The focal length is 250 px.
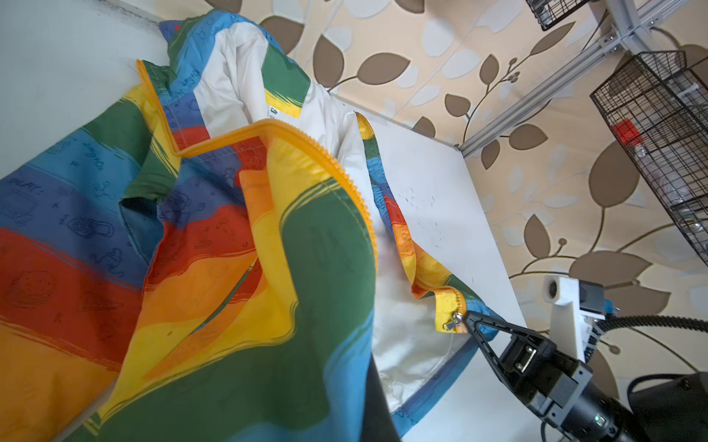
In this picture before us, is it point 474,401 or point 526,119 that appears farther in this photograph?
point 526,119

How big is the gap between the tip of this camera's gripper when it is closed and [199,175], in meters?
0.261

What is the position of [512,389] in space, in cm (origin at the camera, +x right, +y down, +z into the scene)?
(17.7, 17.7, 27.5)

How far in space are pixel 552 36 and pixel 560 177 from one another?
0.305m

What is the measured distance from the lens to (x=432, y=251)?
517mm

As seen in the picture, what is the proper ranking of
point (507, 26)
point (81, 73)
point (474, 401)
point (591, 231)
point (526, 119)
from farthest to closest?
point (526, 119) → point (591, 231) → point (507, 26) → point (474, 401) → point (81, 73)

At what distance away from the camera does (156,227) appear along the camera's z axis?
0.812 feet

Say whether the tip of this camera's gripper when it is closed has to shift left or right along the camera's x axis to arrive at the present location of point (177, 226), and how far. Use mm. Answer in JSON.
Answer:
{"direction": "left", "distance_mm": 179}

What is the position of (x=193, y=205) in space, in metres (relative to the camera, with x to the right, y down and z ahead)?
(-0.170, -0.015, 0.260)

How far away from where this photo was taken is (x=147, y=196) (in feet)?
0.798

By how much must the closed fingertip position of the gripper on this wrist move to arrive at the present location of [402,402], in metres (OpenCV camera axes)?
(0.069, 0.189, 0.253)

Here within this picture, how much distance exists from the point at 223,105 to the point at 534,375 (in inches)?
18.75

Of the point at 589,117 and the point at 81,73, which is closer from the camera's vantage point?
the point at 81,73

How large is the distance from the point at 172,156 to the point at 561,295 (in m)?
0.467

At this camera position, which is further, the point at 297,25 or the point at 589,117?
the point at 589,117

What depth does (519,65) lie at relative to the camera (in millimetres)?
592

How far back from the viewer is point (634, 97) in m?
0.507

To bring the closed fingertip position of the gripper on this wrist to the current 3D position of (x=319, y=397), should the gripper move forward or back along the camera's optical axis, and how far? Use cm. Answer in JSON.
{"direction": "back", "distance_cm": 2.8}

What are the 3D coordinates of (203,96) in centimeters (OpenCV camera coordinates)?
(-18.9, -14.6, 30.9)

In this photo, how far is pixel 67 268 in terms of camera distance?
0.203m

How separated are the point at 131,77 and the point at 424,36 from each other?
494 millimetres

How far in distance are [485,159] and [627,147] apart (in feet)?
1.181

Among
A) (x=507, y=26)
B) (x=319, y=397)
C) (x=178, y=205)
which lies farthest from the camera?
(x=507, y=26)

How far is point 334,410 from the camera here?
6.4 cm

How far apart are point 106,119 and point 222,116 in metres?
0.110

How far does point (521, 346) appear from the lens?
28.9 centimetres

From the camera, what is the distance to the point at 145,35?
0.354m
